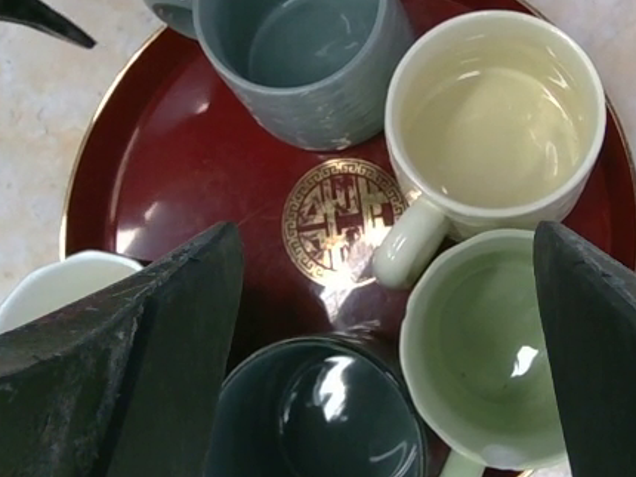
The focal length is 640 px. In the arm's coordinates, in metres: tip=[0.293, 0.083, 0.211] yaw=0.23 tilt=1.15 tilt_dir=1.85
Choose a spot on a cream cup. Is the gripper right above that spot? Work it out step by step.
Cream cup: at (494, 116)
Going straight down, the gripper lands at: (420, 275)
Gap right in the image ≈ 0.034 m
Gap up in the image ≈ 0.090 m
Image right, in the arm's axes = (cos(yaw), sin(yaw)) = (cos(0.23), sin(0.23)) = (0.974, 0.228)
Image up, in the arm's axes = (-sin(yaw), cos(yaw)) = (-0.228, 0.974)
Move = gap right × image right + gap up × image up = 0.034 × (0.974, 0.228) + 0.090 × (-0.228, 0.974) = (0.013, 0.095) m
New position = tip + move = (0.293, 0.083) + (0.013, 0.095) = (0.306, 0.178) m
Length of the move = √(0.013² + 0.095²) = 0.096 m
Lined up (within 0.02 m)? 0.096 ≥ 0.02, so no
